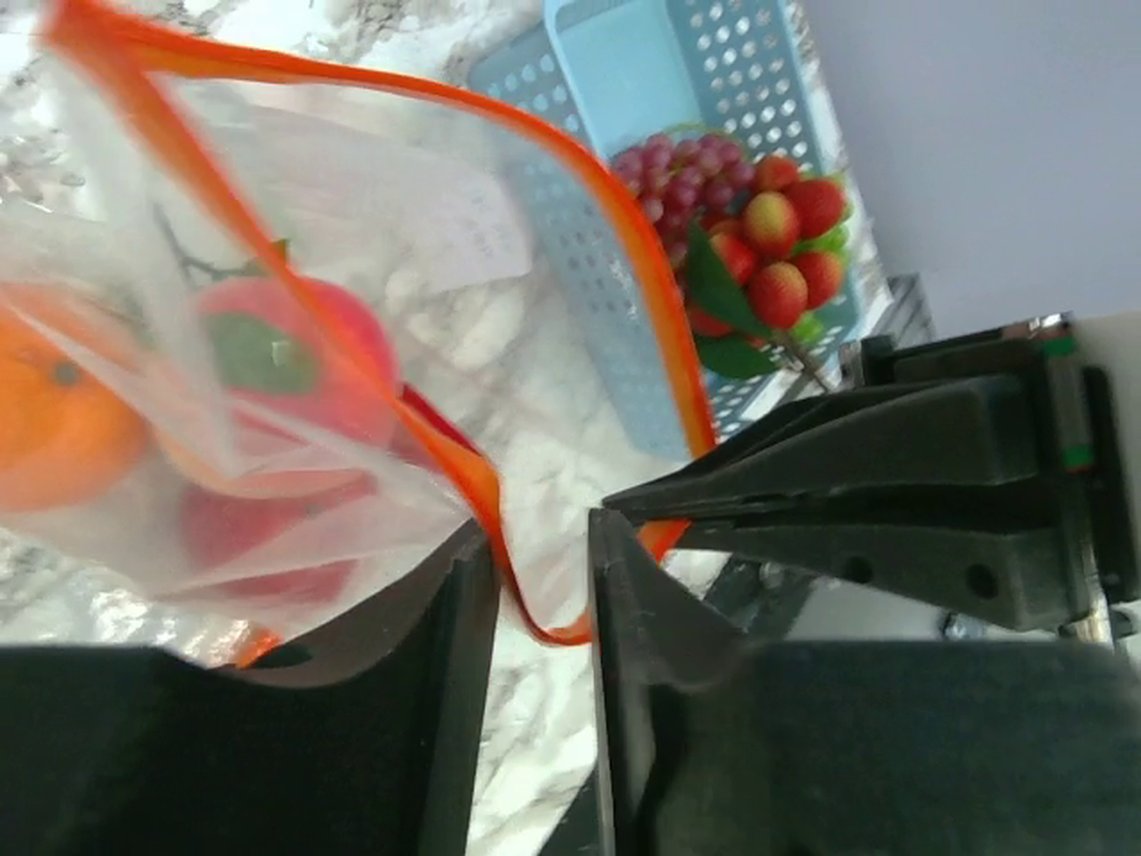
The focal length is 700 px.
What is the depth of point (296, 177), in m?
0.332
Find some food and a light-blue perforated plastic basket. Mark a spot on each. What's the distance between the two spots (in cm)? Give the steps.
Food: pixel (778, 289), depth ~ 42.7 cm
Light-blue perforated plastic basket: pixel (615, 72), depth ~ 46.1 cm
Difference in the image plane ~ 18.0 cm
Depth difference = 46.1 - 42.7 = 3.4 cm
Straight-line distance = sqrt(difference in the image plane**2 + depth difference**2) = sqrt(18.0**2 + 3.4**2) = 18.3 cm
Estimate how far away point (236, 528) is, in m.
0.296
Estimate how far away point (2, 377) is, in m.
0.244
